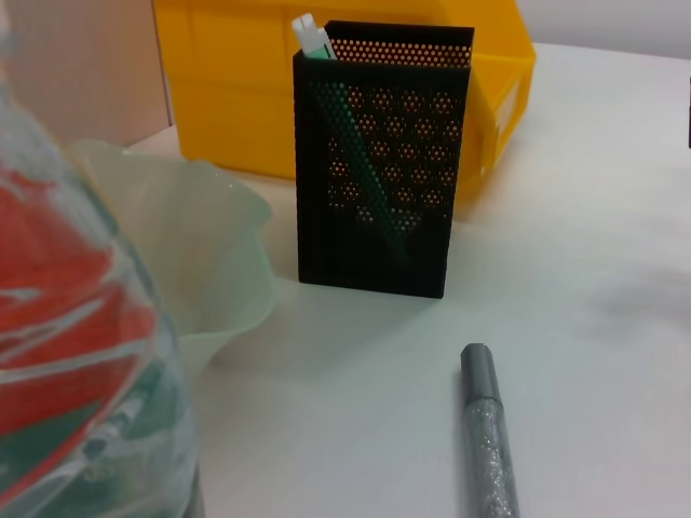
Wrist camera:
1. Does the photo show a yellow bin?
Yes
2. distance from camera to the point at <414, 146>?
About 11.0 inches
3. Give a pixel on the pen holder, and its distance along the optical axis in inches.
<377, 161>, 11.2 inches
